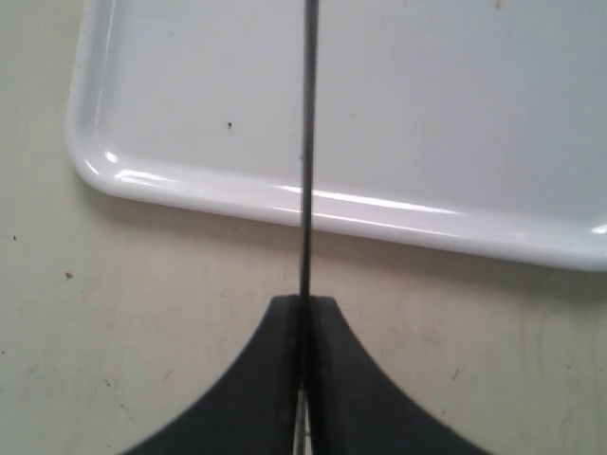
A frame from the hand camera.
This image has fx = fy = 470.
(1) How much farther into the scene does the spot at [244, 153] lie than the spot at [324, 373]?
Solution: 5.2 inches
(2) What's the z-distance of the spot at [249, 233] from the camera?
Solution: 8.4 inches
(3) When you look at this photo, can you tell me which of the two, the spot at [321, 168] or the spot at [440, 424], is positioned farther away from the camera that took it?
Solution: the spot at [321, 168]
(4) What is the distance between the camera and the spot at [533, 241]?
Solution: 7.4 inches
(5) what's the real distance the spot at [324, 373] to the spot at [270, 401]
Solution: 0.5 inches
(6) From the camera, how far is the spot at [270, 401]?
Solution: 2.8 inches
